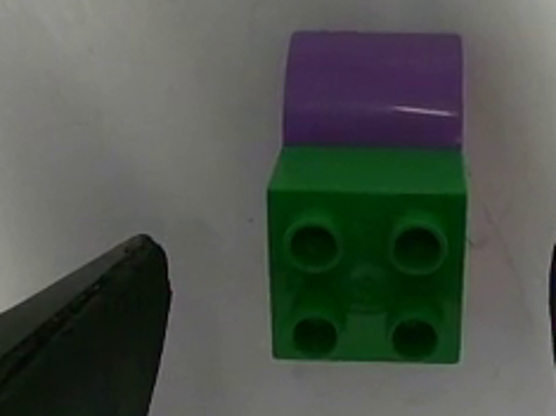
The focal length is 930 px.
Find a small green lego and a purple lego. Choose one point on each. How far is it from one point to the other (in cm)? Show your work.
Small green lego: pixel (365, 223), depth ≈ 14.5 cm
Purple lego: pixel (360, 88), depth ≈ 16.3 cm
Offset across the image ≈ 2.2 cm
Depth offset = 16.3 - 14.5 = 1.8 cm
Total distance = √(offset across the image² + depth offset²) = √(2.2² + 1.8²) = 2.8 cm
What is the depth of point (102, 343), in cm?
11.9
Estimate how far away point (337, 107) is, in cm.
16.1
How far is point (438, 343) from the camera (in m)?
0.148
